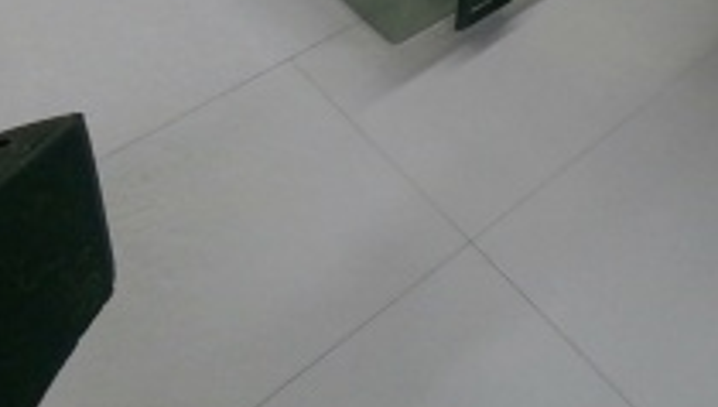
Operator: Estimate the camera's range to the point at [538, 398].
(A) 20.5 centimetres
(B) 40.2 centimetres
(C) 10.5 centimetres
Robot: (A)
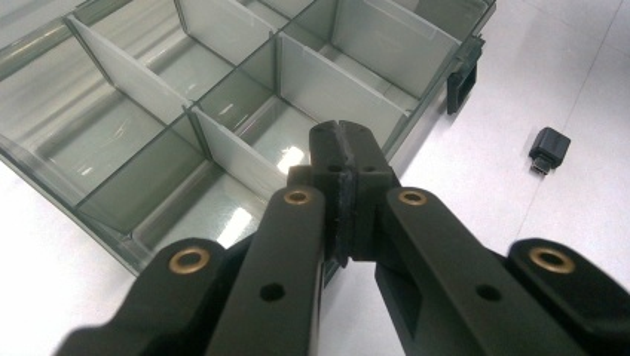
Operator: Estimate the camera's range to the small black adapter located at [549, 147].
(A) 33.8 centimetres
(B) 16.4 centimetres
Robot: (B)
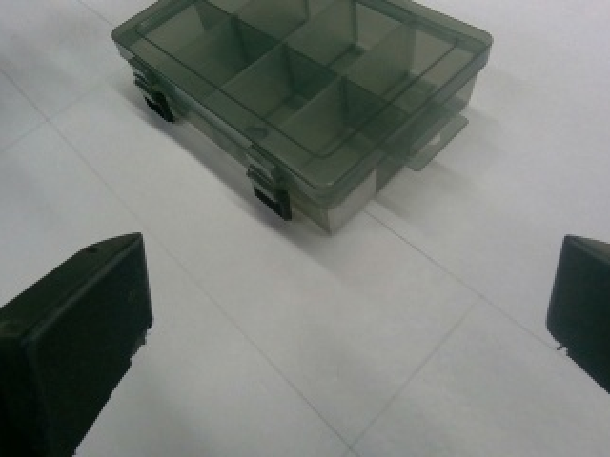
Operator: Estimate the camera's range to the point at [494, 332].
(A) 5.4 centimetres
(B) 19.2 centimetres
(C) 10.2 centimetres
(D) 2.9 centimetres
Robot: (B)
